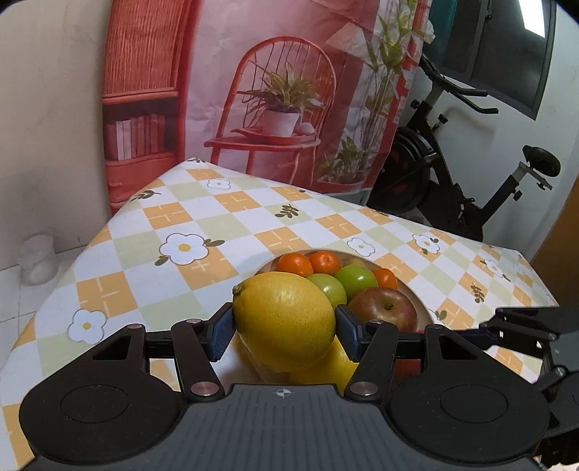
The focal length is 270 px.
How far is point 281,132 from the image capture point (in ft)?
2.70

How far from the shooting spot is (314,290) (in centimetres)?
13.8

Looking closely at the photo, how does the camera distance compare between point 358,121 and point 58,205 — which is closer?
point 58,205

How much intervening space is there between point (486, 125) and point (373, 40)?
0.84 meters

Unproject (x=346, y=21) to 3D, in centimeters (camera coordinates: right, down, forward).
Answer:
(21.0, -74.2, 65.7)

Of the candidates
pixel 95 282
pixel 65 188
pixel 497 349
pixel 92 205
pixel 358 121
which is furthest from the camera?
pixel 358 121

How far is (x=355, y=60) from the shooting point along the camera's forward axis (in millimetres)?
790

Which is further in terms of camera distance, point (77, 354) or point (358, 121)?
point (358, 121)

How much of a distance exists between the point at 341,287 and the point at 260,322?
12.2 centimetres

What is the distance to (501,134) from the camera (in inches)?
39.91

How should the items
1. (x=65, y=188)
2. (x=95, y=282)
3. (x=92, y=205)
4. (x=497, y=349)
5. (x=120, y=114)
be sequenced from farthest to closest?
(x=92, y=205), (x=65, y=188), (x=120, y=114), (x=497, y=349), (x=95, y=282)

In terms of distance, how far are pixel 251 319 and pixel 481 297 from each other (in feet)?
1.29

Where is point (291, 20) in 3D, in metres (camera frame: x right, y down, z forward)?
(0.021, -0.633, 0.572)

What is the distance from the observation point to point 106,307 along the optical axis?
0.20 m

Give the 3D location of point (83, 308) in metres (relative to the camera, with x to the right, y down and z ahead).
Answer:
(-0.184, 0.058, 0.193)

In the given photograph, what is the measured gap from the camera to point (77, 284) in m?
0.21

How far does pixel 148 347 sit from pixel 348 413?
0.251 feet

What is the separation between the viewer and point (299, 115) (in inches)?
32.28

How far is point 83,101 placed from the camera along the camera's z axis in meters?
0.57

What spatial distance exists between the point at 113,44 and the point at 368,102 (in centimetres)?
95.0

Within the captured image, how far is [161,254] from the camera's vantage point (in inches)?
10.84

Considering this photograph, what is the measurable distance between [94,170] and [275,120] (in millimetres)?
632

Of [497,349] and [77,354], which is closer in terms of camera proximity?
[77,354]
